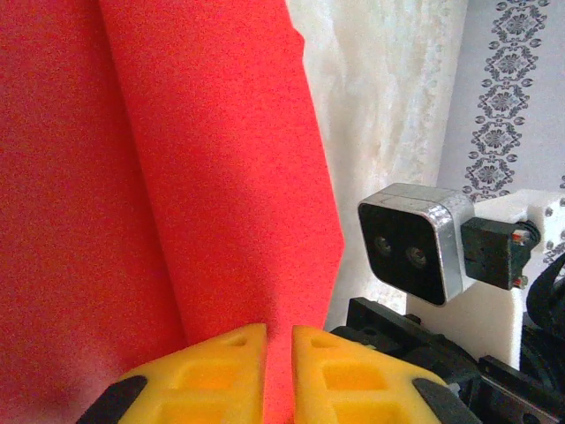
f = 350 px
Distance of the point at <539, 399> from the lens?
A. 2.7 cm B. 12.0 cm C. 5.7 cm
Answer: B
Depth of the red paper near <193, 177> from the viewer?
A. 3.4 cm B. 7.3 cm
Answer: B
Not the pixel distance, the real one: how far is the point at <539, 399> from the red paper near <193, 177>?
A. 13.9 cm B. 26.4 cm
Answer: A
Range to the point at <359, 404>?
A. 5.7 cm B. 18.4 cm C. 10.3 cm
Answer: A
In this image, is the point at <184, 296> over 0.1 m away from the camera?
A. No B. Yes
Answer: A
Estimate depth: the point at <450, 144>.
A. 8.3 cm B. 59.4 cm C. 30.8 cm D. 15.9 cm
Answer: B
